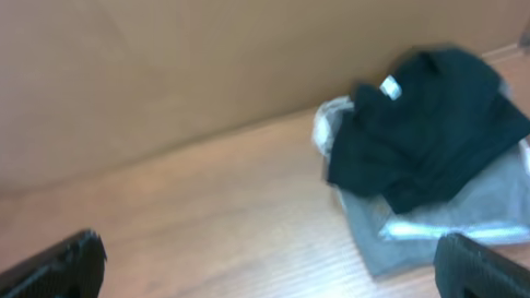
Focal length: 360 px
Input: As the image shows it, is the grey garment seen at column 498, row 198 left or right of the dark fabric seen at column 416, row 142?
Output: right
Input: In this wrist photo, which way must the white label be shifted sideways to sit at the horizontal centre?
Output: left
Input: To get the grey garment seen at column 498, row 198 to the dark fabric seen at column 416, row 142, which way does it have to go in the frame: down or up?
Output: up
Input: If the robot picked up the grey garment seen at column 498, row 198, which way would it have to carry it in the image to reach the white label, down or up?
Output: up
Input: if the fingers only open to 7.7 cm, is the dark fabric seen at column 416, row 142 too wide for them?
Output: Yes.
